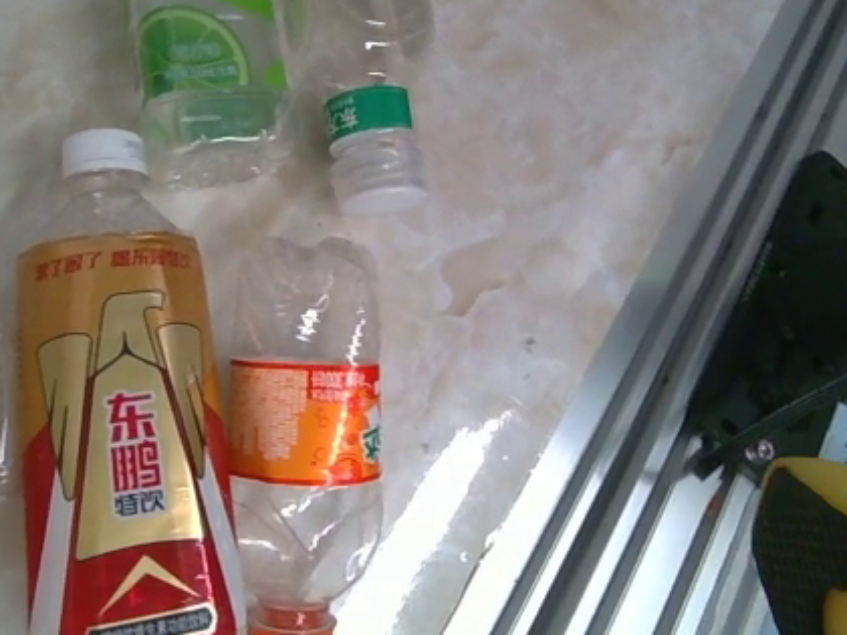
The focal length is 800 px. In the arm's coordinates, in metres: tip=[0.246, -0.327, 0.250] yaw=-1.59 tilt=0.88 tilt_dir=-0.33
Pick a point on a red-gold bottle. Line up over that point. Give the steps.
Red-gold bottle: at (115, 458)
Where the gripper would land: (170, 500)
Error right in the picture ~ -0.018 m
Error up in the picture ~ 0.012 m
Picture right, in the arm's axes = (cos(yaw), sin(yaw)) = (cos(-1.59), sin(-1.59)) = (-0.019, -1.000)
Picture up, in the arm's axes = (-sin(yaw), cos(yaw)) = (1.000, -0.019)
Move = error right * picture right + error up * picture up = -0.018 * (-0.019, -1.000) + 0.012 * (1.000, -0.019) = (0.012, 0.018) m
New position = tip + move = (0.246, -0.327) + (0.012, 0.018) = (0.258, -0.309) m
Length of the move = sqrt(0.012**2 + 0.018**2) = 0.022 m
Already lined up (within 0.02 m)? 0.022 >= 0.02, so no
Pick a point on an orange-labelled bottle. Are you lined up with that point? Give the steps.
Orange-labelled bottle: at (303, 458)
Where the gripper would land: (170, 500)
Error right in the picture ~ 0.045 m
Error up in the picture ~ 0.014 m
Picture right, in the arm's axes = (cos(yaw), sin(yaw)) = (cos(-1.59), sin(-1.59)) = (-0.019, -1.000)
Picture up, in the arm's axes = (-sin(yaw), cos(yaw)) = (1.000, -0.019)
Move = error right * picture right + error up * picture up = 0.045 * (-0.019, -1.000) + 0.014 * (1.000, -0.019) = (0.013, -0.045) m
New position = tip + move = (0.246, -0.327) + (0.013, -0.045) = (0.259, -0.372) m
Length of the move = sqrt(0.013**2 + (-0.045)**2) = 0.047 m
Lined up (within 0.02 m)? 0.047 >= 0.02, so no
